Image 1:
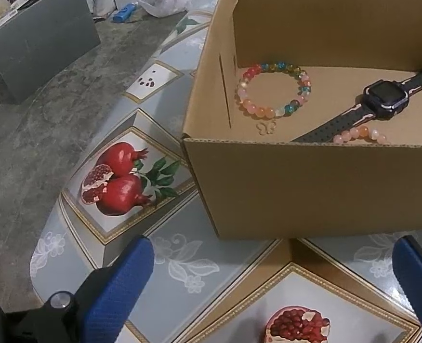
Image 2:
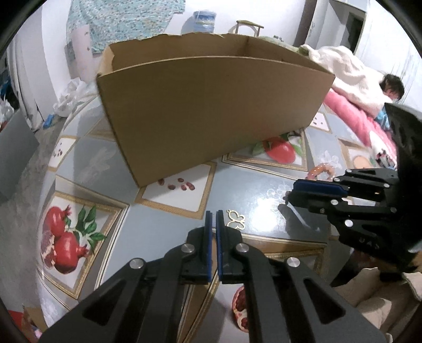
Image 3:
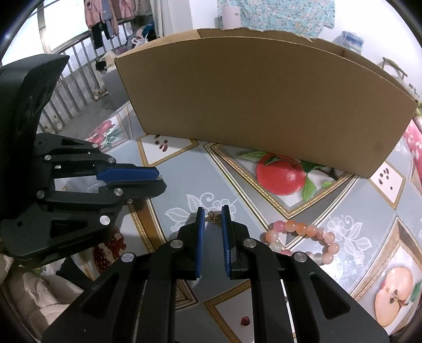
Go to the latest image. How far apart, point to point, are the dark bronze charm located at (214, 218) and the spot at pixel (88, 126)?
1761 mm
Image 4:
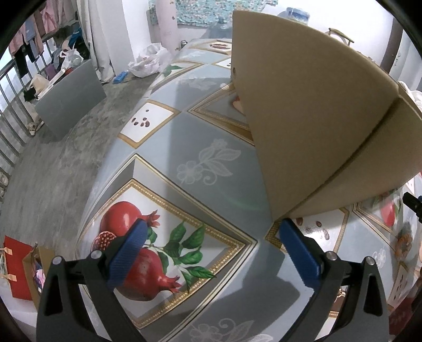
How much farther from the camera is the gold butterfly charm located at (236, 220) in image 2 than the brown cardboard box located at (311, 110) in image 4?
84 mm
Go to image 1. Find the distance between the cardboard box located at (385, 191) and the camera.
137 mm
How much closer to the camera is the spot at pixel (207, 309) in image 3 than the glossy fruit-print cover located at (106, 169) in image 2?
56 mm
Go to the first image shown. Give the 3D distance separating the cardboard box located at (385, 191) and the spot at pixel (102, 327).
144 mm
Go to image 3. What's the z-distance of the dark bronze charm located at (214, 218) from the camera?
139 mm
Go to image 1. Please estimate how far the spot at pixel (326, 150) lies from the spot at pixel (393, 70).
254 mm
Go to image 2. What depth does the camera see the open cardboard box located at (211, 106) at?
108 mm
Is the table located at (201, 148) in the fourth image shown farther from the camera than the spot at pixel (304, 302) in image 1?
no
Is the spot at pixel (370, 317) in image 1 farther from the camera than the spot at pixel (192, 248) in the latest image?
yes
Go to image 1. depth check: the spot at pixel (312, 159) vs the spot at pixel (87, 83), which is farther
the spot at pixel (87, 83)
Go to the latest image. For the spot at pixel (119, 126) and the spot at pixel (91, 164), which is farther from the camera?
the spot at pixel (119, 126)
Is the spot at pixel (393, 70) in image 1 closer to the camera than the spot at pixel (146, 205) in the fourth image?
no
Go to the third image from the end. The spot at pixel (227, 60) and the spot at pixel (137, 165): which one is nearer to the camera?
the spot at pixel (227, 60)
